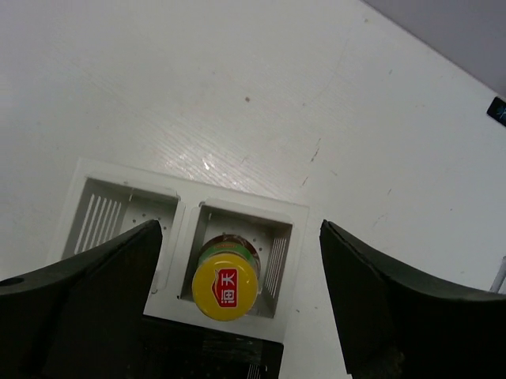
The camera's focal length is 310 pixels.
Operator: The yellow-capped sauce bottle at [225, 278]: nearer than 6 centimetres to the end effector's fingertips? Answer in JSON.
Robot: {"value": true}
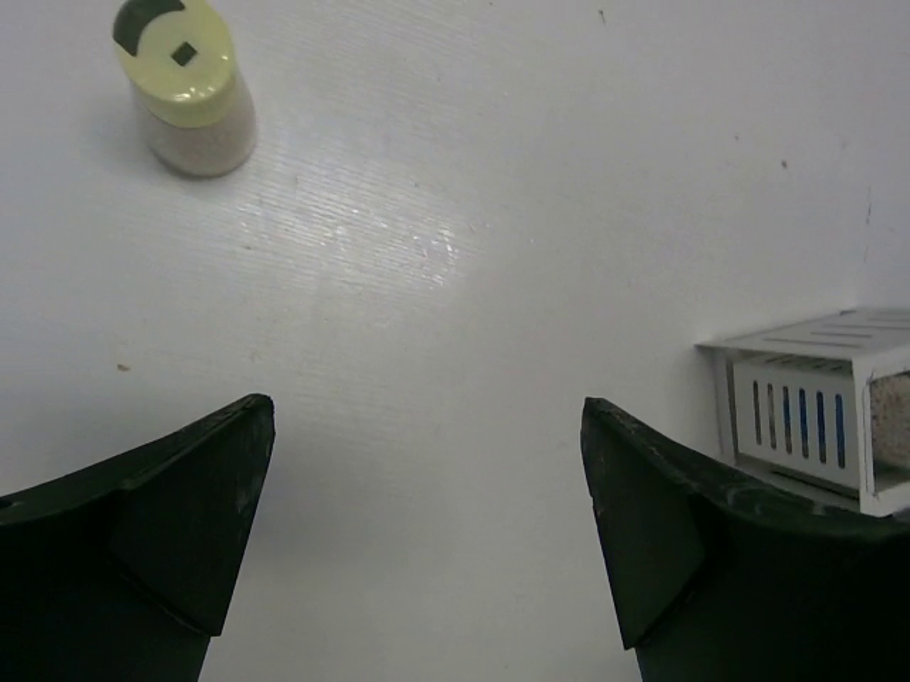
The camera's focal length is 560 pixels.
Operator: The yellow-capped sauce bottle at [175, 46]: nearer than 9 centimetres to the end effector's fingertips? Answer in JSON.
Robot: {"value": false}
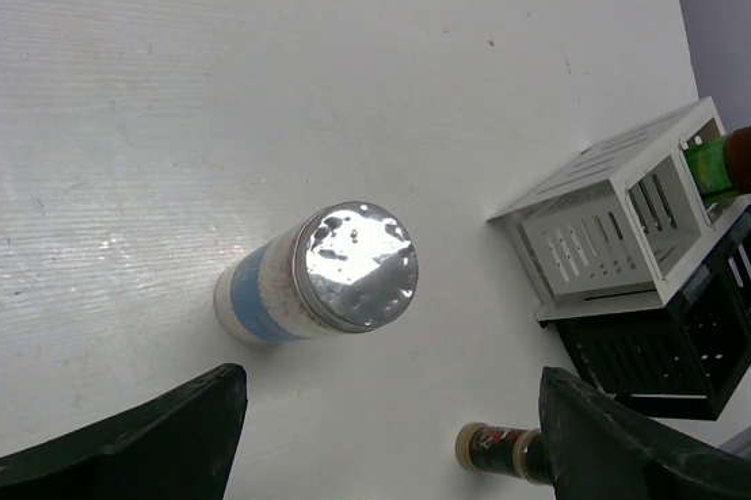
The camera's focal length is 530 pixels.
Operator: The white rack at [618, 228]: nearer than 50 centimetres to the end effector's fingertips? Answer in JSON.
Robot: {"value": true}
